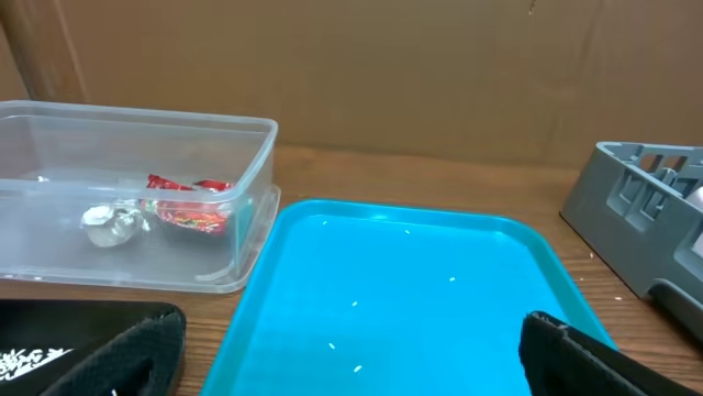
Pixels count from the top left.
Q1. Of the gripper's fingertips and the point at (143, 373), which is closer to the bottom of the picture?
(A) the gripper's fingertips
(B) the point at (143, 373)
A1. (B) the point at (143, 373)

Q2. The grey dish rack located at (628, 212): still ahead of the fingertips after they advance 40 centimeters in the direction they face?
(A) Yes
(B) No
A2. (B) No

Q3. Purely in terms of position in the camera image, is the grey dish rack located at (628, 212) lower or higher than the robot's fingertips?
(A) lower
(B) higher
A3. (B) higher

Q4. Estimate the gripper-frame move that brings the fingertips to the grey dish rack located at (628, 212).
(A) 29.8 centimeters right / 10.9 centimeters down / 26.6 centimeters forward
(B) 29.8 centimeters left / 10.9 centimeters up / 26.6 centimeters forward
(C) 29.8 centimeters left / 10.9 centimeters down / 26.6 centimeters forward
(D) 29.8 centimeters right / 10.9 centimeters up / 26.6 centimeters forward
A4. (A) 29.8 centimeters right / 10.9 centimeters down / 26.6 centimeters forward

